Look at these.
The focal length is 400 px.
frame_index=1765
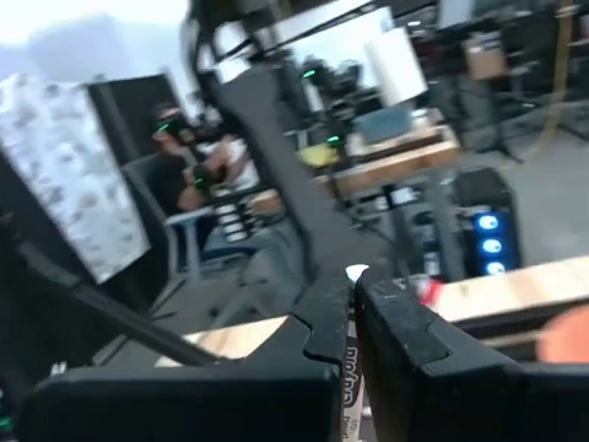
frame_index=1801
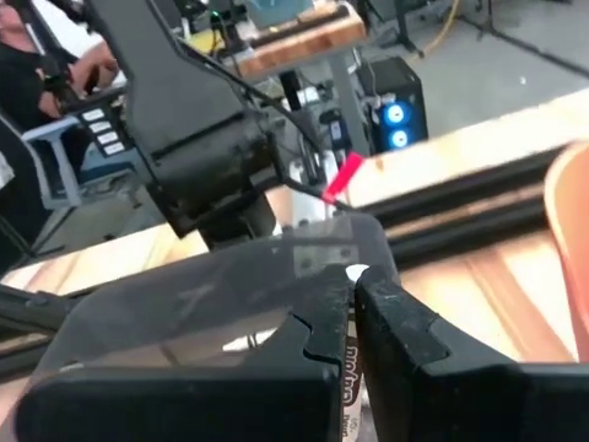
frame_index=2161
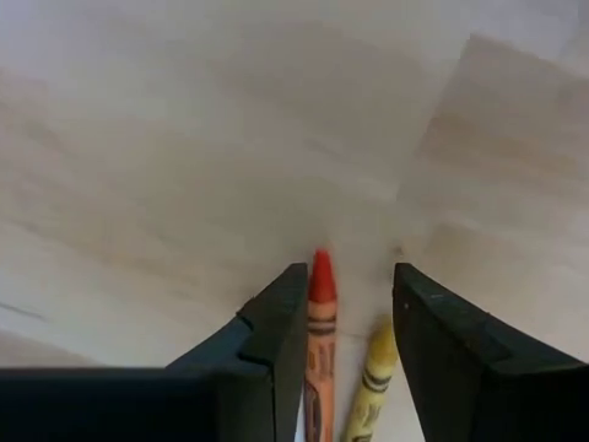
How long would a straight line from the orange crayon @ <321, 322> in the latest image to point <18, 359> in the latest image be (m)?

0.12 m.

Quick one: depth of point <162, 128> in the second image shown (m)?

0.23 m.

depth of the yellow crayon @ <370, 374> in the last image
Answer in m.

0.12 m.

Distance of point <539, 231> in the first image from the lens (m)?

2.19 m.

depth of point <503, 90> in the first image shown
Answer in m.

3.55 m.

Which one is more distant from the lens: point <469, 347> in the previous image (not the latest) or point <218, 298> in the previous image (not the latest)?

Point <218, 298> in the previous image (not the latest).

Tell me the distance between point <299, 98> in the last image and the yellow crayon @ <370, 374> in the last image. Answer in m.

0.08 m.

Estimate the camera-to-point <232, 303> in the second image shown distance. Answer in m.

0.26 m.

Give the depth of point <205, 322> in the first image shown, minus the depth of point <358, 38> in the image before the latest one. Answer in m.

1.37 m.

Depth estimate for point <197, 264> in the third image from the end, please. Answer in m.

2.22 m.

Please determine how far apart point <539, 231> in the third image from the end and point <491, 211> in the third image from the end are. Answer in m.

0.78 m.

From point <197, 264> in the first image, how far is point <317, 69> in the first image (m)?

1.26 m.

